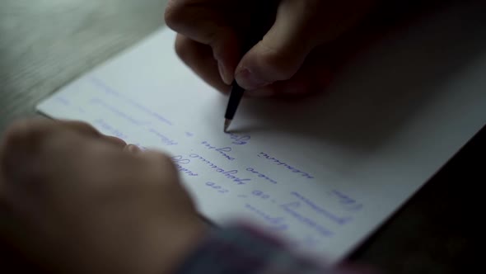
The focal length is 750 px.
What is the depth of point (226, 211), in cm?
35.4
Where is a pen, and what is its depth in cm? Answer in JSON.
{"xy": [233, 104], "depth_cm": 41.0}
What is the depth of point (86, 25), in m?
0.509
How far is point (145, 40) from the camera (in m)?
0.486
